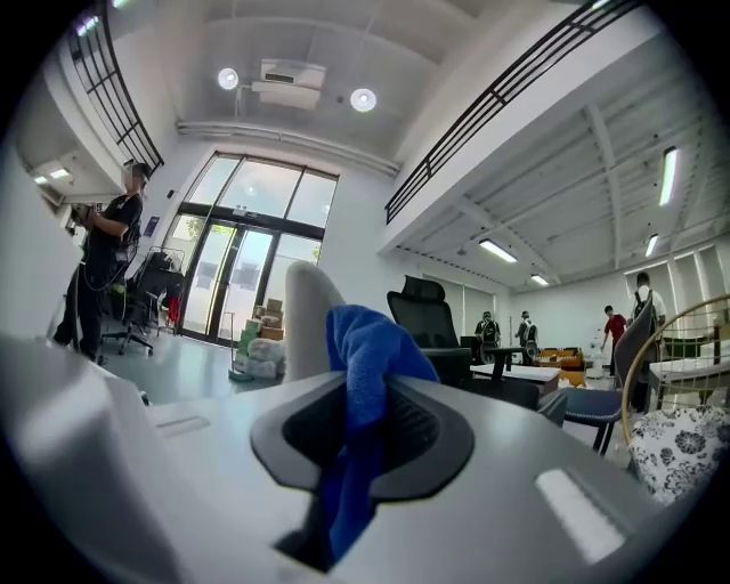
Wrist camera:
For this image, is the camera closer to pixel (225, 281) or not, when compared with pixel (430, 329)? no
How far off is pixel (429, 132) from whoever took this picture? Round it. around 9 feet
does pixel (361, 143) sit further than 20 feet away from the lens no
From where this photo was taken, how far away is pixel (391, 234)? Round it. around 10 feet
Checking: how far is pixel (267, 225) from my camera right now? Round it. around 10 feet
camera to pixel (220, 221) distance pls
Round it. around 9 feet
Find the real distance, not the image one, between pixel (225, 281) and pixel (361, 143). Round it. around 14 feet
